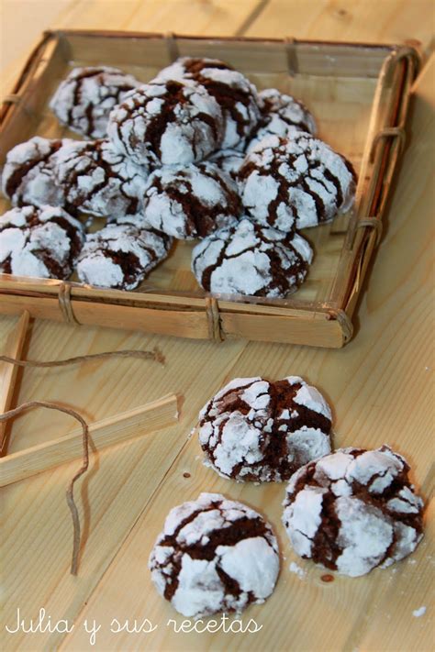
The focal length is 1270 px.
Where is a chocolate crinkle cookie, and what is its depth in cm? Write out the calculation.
Pixel: (354, 510)
Edge pixels: (283, 517), (422, 506)
Apparent size = √((422 − 283)² + (517 − 506)²) = 139 px
Real size ≈ 4.9 cm
Depth = focal length × real size ÷ apparent size = 1270 × 4.9 ÷ 139 = 44.8 cm
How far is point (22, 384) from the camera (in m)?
0.518
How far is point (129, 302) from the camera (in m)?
0.511
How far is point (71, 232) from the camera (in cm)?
54.5
